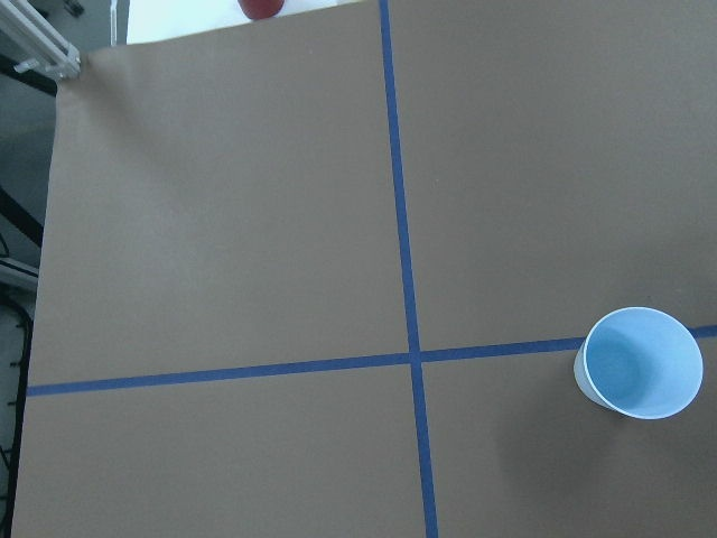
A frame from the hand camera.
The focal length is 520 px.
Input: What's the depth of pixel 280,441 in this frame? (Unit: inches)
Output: 18.6 inches.
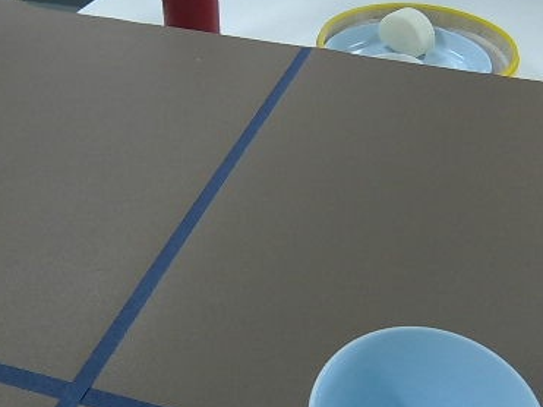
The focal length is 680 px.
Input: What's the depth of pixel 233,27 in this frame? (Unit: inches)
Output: 36.3 inches.
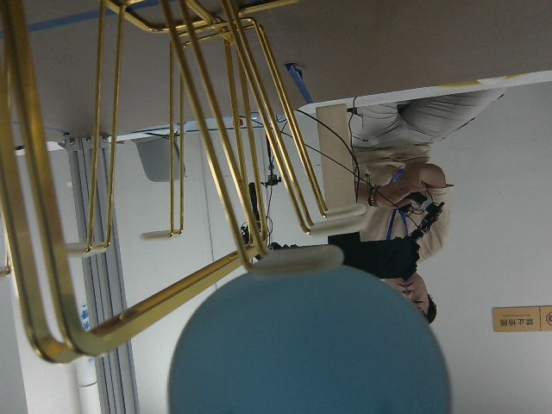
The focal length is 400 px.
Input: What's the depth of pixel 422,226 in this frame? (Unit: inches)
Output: 56.8 inches.
